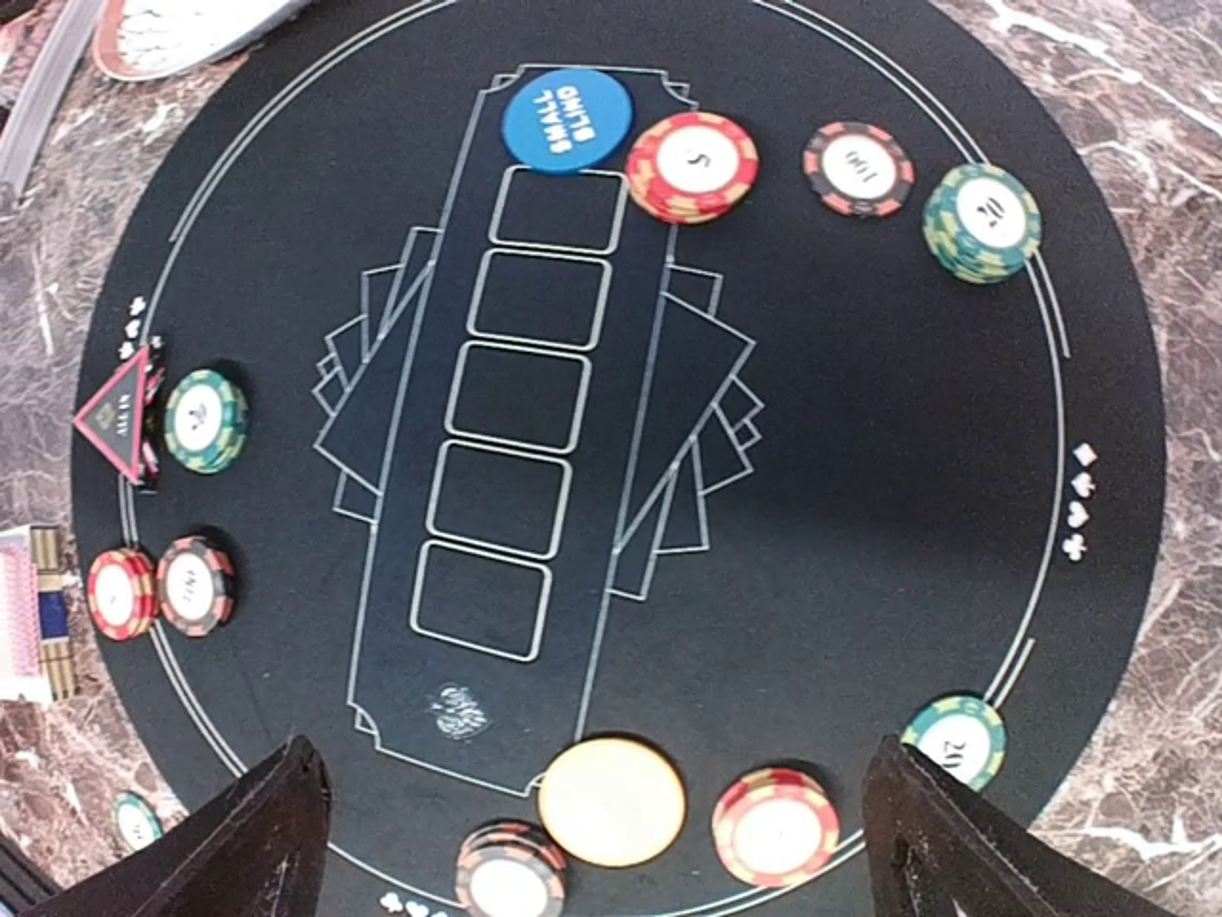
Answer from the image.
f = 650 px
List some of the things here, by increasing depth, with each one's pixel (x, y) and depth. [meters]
green poker chip: [965, 736]; 0.182 m
green poker chip: [982, 224]; 0.186 m
yellow round disc: [611, 801]; 0.199 m
black poker chip: [856, 169]; 0.205 m
red poker chip: [638, 195]; 0.213 m
black round poker mat: [527, 467]; 0.218 m
green poker chip: [207, 413]; 0.232 m
green poker chip: [136, 824]; 0.236 m

